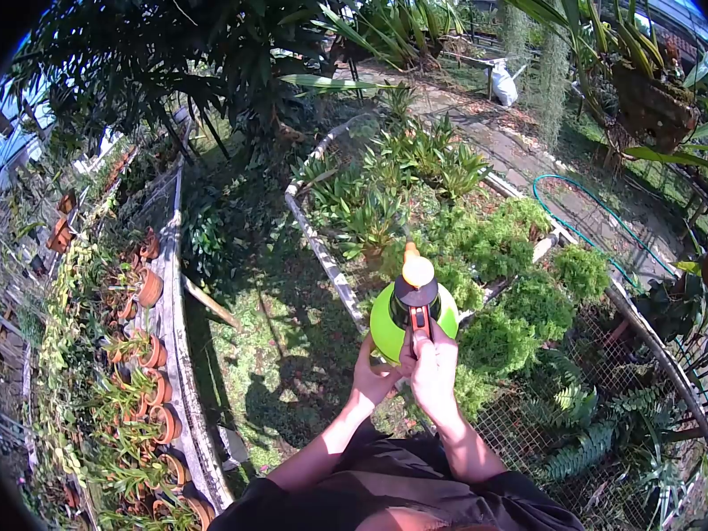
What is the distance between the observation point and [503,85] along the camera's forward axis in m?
2.274

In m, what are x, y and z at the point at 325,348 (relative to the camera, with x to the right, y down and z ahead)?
(-0.172, 0.497, 1.579)

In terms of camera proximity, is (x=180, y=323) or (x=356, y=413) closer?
(x=356, y=413)

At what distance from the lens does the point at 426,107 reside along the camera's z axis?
2.561 meters

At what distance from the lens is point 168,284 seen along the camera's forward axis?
114.0cm

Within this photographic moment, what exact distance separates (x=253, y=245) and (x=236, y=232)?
0.728 feet

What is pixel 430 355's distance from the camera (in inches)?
10.78

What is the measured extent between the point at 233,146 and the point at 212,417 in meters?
2.962

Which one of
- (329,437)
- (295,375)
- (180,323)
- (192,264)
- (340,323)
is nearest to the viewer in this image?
(329,437)

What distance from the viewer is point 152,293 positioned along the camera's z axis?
3.443ft

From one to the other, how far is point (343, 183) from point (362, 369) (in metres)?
0.937

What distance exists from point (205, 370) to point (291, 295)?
0.857m

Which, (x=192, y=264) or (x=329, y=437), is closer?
(x=329, y=437)

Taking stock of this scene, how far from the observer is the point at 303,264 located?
1.971 m

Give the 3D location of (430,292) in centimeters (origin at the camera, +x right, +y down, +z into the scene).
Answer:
(8.7, 3.1, 30.3)

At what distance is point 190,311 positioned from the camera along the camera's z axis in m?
1.954

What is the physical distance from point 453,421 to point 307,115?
81.65 inches

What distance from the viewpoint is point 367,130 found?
1458mm

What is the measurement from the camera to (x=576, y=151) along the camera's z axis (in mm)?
1833

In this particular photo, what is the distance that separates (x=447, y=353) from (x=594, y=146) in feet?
10.547

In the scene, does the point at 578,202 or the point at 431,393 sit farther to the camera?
the point at 578,202

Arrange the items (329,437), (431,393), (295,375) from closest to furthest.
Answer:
(431,393) → (329,437) → (295,375)

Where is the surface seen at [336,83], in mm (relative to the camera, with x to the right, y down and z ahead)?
(-52, -467, 585)
